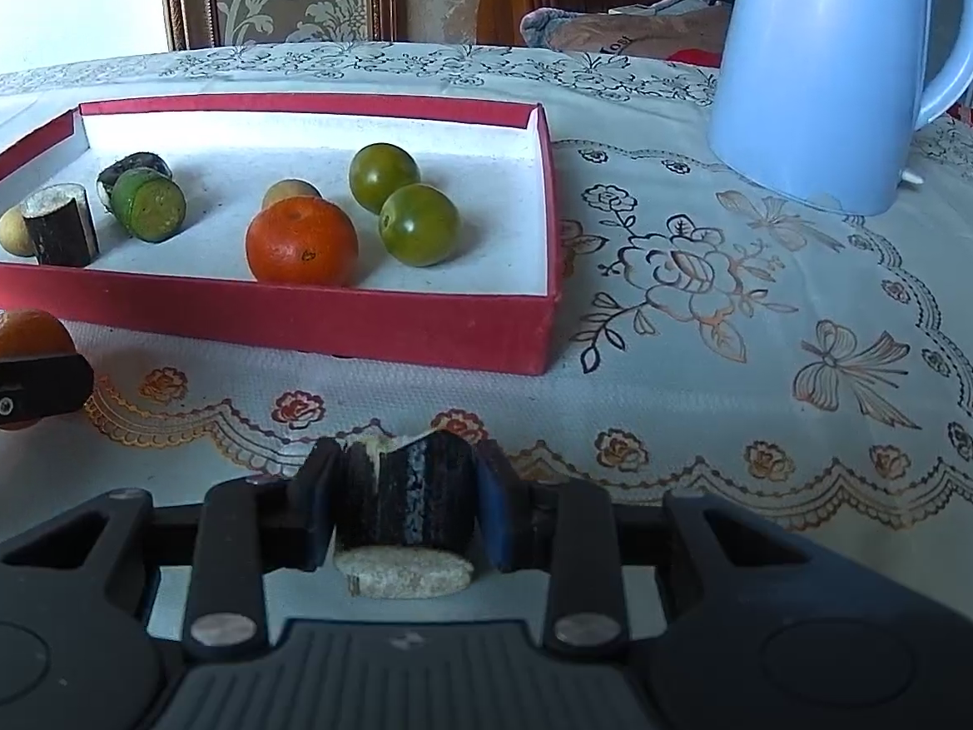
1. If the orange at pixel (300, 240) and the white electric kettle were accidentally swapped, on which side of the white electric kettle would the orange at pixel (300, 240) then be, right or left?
Right.
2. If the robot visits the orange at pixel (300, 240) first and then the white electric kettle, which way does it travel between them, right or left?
Right.
